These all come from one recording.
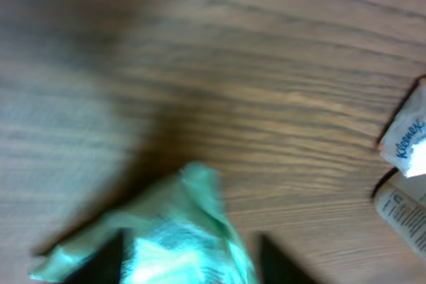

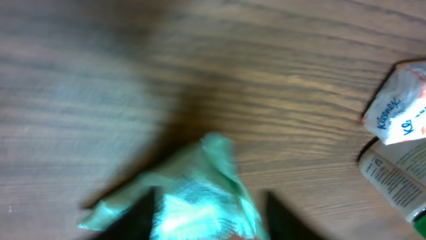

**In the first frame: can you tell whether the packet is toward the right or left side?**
right

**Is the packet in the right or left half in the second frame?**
right

